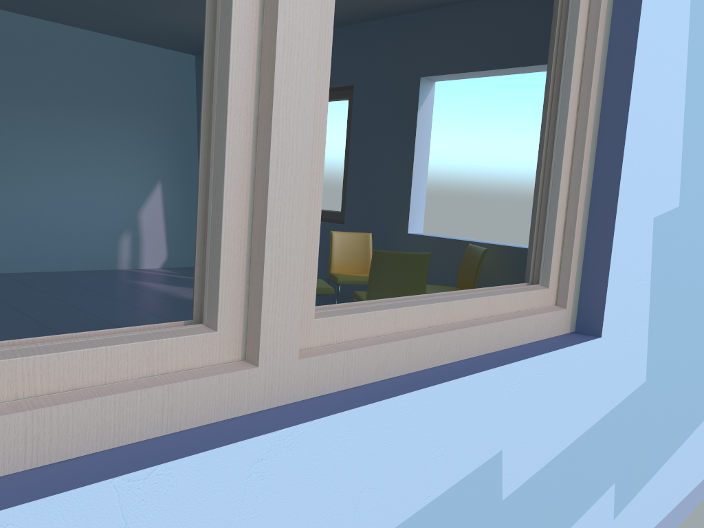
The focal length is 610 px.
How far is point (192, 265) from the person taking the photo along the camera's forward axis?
725 cm

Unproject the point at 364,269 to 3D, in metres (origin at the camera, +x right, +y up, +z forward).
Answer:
(0.10, -0.05, 4.93)

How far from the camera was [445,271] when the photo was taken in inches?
190

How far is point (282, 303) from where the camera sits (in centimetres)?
83

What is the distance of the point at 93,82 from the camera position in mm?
6422

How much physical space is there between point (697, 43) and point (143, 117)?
618cm

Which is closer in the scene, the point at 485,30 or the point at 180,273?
the point at 485,30

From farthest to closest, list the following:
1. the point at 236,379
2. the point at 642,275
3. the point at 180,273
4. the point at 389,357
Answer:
1. the point at 180,273
2. the point at 642,275
3. the point at 389,357
4. the point at 236,379

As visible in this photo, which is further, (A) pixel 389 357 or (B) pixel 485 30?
(B) pixel 485 30

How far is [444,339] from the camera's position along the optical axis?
112 centimetres

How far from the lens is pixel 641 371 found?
170 cm

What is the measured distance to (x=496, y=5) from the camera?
4.42 meters

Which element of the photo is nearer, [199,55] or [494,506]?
[494,506]

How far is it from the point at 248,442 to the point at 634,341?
1257 millimetres

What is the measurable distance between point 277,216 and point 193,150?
6821 millimetres

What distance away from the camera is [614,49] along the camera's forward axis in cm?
142

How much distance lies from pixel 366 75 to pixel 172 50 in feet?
9.60

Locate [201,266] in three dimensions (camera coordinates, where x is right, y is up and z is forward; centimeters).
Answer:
(-20, 0, 82)

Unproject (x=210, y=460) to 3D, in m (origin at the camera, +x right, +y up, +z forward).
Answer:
(-0.16, -0.22, 0.70)

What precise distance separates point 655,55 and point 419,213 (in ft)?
12.1

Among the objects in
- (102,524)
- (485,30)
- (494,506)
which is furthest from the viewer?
(485,30)

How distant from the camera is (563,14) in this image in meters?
1.39

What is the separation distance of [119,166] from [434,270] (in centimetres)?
379
